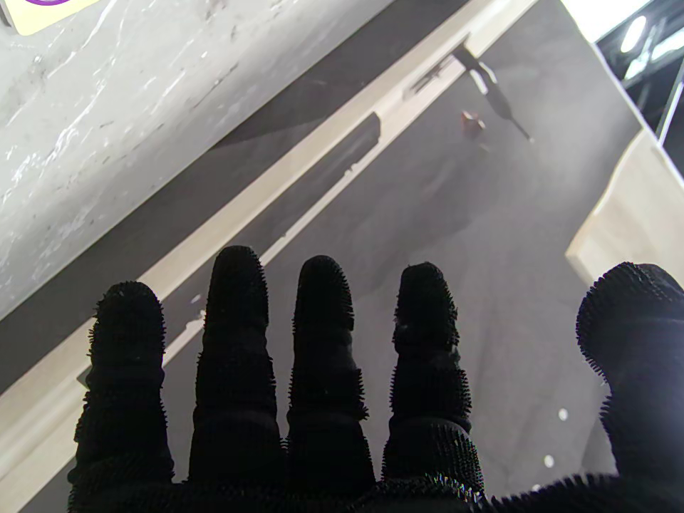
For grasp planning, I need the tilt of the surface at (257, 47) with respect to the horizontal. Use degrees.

0 degrees

